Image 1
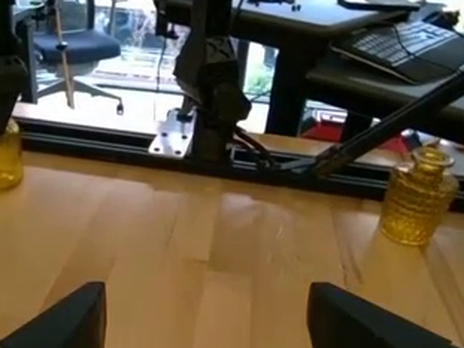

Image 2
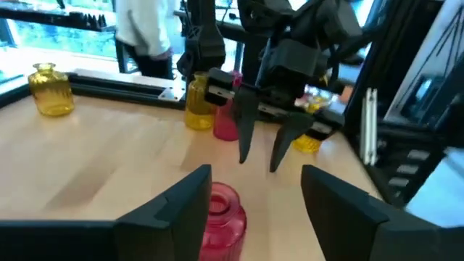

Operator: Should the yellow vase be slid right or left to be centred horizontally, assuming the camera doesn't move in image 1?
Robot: left
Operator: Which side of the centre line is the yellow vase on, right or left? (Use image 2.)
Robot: left
